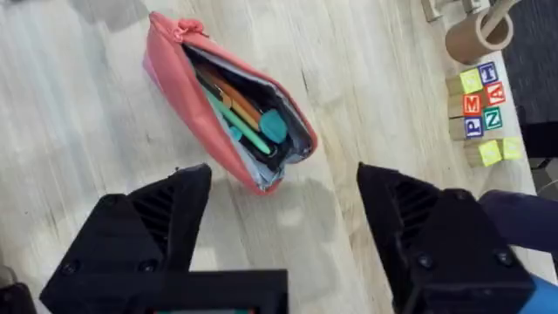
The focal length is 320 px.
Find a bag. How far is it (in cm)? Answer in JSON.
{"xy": [174, 87], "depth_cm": 33.0}
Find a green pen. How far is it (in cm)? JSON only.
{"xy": [247, 129], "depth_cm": 37.3}
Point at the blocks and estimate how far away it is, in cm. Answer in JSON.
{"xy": [484, 113], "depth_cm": 44.4}
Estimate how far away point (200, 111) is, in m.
0.325
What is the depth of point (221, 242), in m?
0.403
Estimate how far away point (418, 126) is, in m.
0.458
